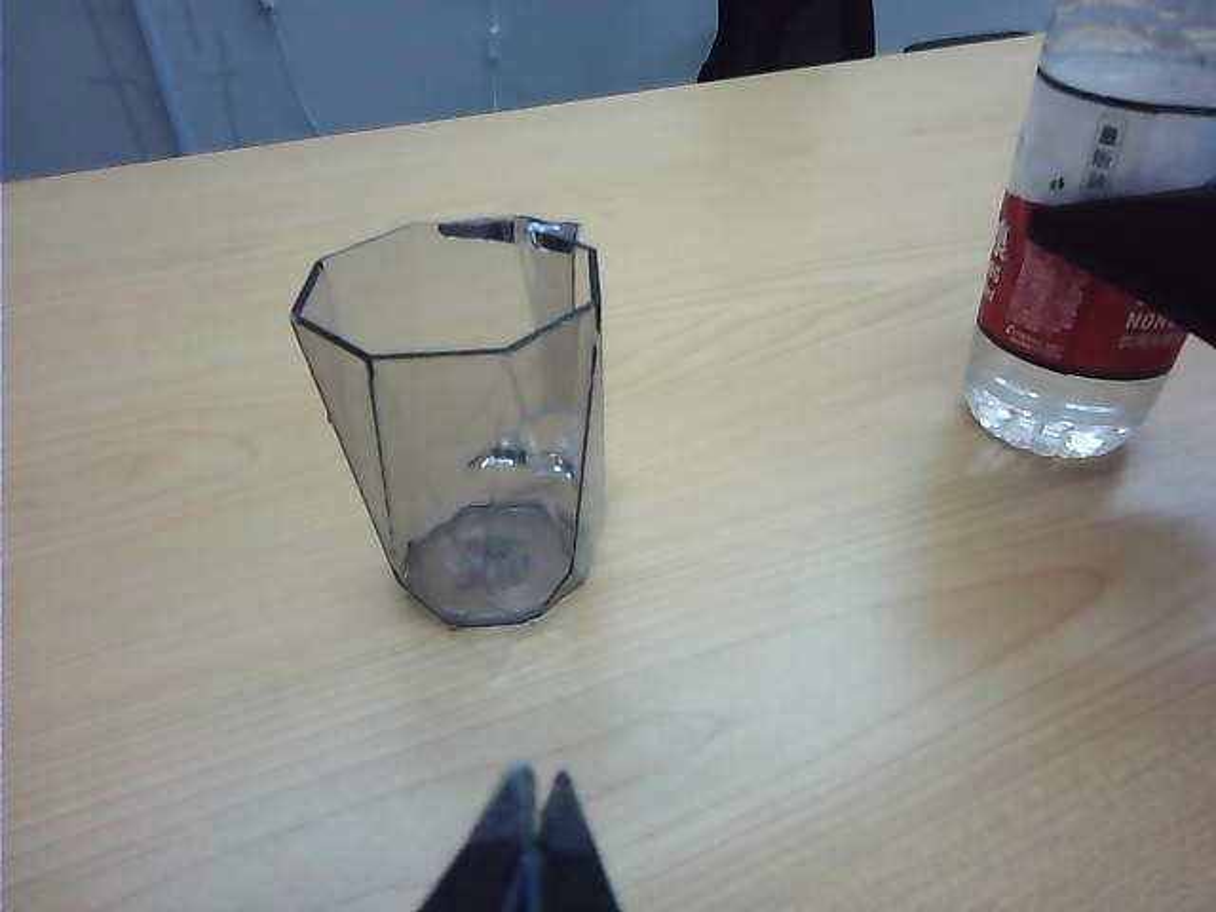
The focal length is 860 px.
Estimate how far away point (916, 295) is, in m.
0.429
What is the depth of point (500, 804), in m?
0.218
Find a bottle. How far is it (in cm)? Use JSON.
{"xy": [1064, 369], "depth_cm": 29.9}
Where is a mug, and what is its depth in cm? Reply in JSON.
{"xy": [458, 437], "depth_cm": 21.4}
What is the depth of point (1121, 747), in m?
0.227
